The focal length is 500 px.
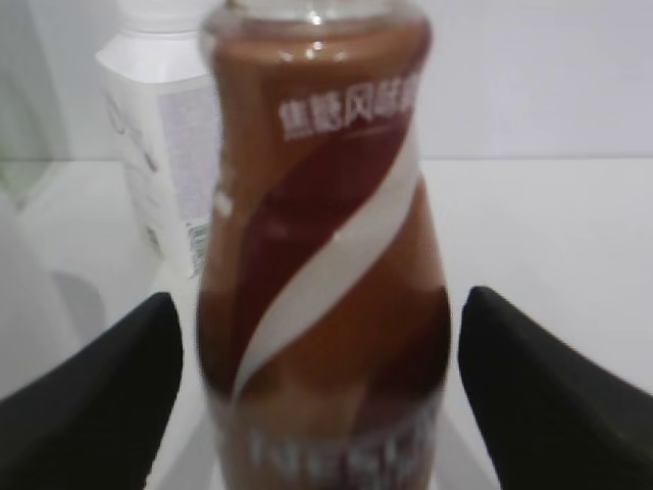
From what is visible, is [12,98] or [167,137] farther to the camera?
[12,98]

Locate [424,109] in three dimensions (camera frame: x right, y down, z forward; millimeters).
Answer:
(61, -73, 316)

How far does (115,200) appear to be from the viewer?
0.301 m

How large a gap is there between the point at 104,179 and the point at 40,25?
0.314 ft

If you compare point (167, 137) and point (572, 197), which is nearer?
point (167, 137)

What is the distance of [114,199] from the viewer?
0.301 meters

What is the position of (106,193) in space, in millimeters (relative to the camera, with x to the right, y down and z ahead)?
(-136, -20, 308)

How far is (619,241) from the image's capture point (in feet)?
0.840

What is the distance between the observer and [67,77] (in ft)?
1.034

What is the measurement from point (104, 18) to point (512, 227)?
25.9 cm

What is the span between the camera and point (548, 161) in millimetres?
320

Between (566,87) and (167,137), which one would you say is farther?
(566,87)

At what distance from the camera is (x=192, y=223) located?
0.229 meters

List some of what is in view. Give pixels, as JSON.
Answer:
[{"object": "bottle", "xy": [327, 305]}]

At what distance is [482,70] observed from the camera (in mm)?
303

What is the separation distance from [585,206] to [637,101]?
8.5cm

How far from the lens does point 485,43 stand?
29.4 cm

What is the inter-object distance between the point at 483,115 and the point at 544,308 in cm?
14.5
